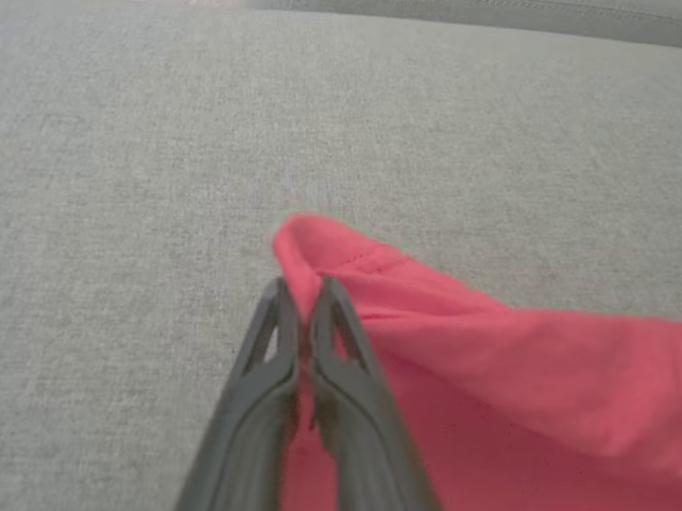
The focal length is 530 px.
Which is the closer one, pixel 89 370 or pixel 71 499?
pixel 71 499

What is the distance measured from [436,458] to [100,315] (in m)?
0.102

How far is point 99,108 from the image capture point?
0.714 feet

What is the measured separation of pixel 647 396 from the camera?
0.137 m

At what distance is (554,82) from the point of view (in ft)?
0.916

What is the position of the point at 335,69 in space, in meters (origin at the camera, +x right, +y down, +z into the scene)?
(-0.003, -0.094, 0.262)

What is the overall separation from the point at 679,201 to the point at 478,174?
3.27 inches

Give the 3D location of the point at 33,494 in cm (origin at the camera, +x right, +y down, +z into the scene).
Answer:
(-7.3, 5.7, 11.9)

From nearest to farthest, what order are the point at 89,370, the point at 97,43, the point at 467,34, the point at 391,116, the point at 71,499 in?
the point at 71,499
the point at 89,370
the point at 391,116
the point at 97,43
the point at 467,34

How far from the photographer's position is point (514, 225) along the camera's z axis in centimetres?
19.6

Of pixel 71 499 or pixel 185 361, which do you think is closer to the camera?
pixel 71 499

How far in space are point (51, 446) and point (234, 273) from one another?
70mm

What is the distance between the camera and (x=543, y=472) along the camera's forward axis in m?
0.131

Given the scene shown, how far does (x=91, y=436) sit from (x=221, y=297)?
52 millimetres

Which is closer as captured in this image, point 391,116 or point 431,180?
point 431,180

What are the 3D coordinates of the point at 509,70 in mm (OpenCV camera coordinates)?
(90, -100, 285)

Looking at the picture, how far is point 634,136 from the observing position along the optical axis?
9.79 inches

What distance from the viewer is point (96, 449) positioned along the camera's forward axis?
12.7cm

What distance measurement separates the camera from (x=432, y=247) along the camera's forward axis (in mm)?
184

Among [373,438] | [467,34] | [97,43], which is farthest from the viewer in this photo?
[467,34]

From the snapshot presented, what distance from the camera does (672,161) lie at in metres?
0.238

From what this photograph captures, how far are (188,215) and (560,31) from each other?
0.456 metres

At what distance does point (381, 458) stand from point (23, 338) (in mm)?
122
